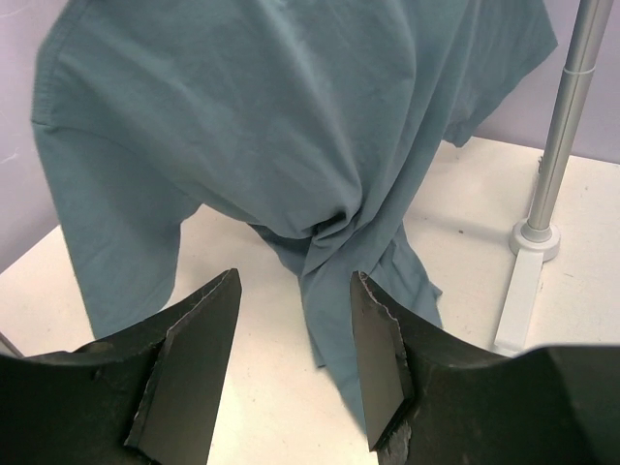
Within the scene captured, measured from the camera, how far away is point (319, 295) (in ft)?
1.659

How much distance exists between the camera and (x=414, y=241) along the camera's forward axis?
0.562 metres

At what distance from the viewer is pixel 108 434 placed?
60 millimetres

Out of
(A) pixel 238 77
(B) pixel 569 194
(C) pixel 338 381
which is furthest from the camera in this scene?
(B) pixel 569 194

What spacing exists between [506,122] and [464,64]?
0.274m

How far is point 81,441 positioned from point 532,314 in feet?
1.667

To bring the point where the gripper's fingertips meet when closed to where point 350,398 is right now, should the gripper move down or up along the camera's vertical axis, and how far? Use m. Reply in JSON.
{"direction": "down", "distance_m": 0.170}

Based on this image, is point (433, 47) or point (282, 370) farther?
point (282, 370)

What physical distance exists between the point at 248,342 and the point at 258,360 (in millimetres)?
31

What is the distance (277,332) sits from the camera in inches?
20.23

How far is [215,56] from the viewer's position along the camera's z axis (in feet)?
1.006

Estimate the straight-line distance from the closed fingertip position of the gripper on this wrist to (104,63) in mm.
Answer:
238

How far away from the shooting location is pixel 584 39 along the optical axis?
30.7 centimetres

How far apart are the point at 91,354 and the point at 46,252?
798 millimetres

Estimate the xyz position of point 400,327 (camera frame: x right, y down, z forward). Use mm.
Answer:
(21, 21, 90)

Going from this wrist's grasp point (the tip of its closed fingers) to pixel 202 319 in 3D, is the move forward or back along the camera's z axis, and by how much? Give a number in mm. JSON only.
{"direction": "back", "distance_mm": 47}

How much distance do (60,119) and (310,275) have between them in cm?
33.3

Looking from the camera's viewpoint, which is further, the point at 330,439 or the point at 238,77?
the point at 330,439

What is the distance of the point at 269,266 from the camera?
0.588 metres

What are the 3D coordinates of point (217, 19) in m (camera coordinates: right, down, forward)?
(-0.072, -0.169, 0.291)

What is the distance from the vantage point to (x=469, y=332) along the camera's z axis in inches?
18.13

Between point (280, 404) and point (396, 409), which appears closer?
point (396, 409)

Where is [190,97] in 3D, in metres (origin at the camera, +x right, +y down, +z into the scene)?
(-0.100, -0.118, 0.315)

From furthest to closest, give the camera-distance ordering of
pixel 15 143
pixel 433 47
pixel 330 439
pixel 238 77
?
pixel 15 143 > pixel 330 439 > pixel 433 47 > pixel 238 77

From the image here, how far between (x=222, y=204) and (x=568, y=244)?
45.7cm

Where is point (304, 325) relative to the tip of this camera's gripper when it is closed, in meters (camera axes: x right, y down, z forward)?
(-0.001, 0.102, 0.363)

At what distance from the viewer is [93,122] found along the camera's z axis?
0.293 meters
